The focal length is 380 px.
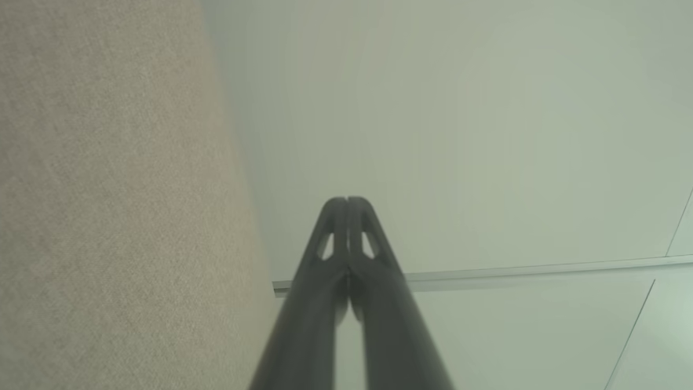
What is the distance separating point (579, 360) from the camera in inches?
44.62

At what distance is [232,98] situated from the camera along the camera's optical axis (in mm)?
738

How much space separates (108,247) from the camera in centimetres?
20.4

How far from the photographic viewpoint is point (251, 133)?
77.8 cm

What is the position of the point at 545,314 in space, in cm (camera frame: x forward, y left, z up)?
(103.7, -54.5, -32.6)

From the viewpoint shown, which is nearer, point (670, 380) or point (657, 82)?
point (657, 82)

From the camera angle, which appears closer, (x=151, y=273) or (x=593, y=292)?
(x=151, y=273)

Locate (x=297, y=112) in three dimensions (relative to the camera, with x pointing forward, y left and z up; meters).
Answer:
(0.755, 0.094, 0.163)

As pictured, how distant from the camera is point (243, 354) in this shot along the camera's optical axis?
391mm

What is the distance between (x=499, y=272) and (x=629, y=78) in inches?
20.37

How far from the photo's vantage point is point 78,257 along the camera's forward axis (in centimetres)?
18.3

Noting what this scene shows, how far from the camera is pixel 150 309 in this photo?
0.238 meters

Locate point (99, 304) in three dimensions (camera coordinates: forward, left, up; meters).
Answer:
(0.195, 0.124, -0.055)

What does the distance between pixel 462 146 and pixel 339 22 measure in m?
0.346

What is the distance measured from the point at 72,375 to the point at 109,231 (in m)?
0.070

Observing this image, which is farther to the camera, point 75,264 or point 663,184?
point 663,184

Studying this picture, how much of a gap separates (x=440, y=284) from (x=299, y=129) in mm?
539

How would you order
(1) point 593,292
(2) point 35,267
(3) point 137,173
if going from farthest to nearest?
(1) point 593,292, (3) point 137,173, (2) point 35,267

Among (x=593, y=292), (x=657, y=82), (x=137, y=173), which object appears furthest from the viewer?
(x=593, y=292)

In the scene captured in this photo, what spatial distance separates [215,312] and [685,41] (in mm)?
880

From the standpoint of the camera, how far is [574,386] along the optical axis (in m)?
1.202

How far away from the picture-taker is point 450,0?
645mm
